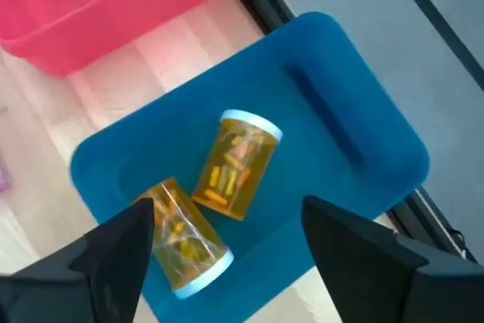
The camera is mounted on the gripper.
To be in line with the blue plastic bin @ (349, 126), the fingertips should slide 9.8 cm to the right.
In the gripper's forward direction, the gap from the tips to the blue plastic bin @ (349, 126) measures 11.7 cm.
